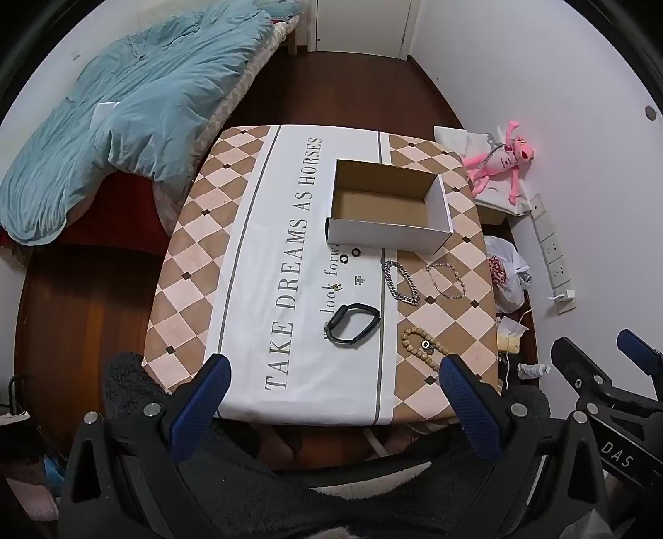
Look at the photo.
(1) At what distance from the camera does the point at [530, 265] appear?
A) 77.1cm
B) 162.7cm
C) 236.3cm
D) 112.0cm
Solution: A
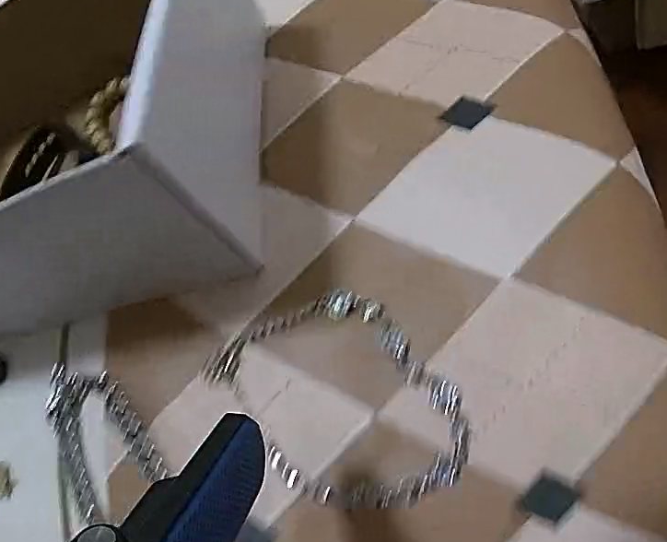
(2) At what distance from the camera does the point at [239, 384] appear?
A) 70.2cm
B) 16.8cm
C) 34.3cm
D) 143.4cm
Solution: B
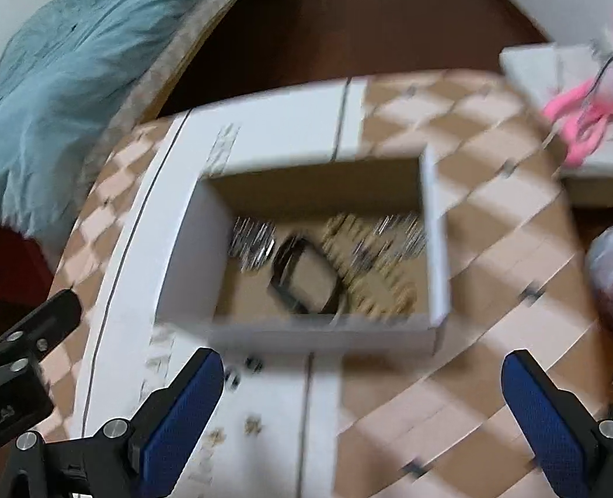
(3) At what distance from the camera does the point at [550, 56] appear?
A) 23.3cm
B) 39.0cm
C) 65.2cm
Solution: C
